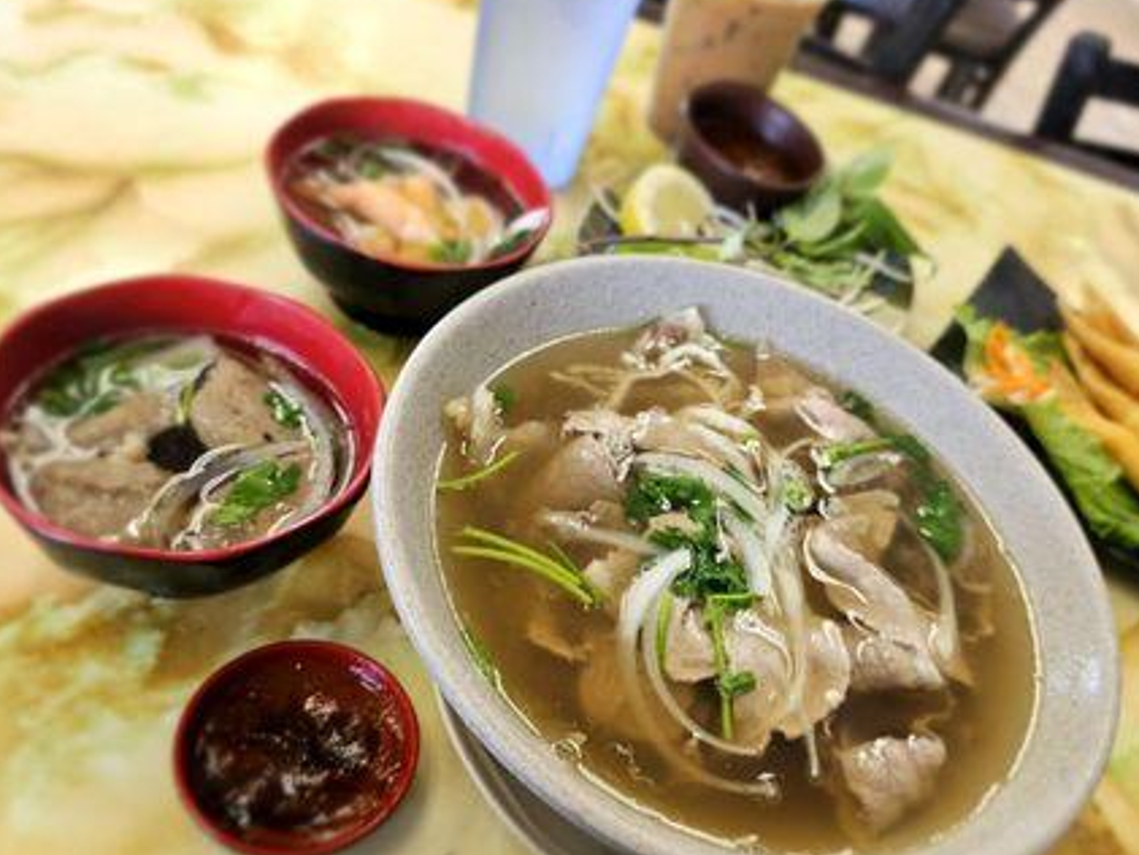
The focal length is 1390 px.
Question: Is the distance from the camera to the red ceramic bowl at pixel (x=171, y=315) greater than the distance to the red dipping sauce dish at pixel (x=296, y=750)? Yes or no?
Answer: yes

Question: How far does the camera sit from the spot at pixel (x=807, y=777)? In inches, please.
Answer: approximately 15.4 in

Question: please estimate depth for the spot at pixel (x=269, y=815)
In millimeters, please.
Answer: approximately 358 mm

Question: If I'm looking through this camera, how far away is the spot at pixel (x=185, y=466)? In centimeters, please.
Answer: approximately 40.3 cm

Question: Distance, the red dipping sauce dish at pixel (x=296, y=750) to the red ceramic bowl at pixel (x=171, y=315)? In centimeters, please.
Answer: approximately 14.5 cm

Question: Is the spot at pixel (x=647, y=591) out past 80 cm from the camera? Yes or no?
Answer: no

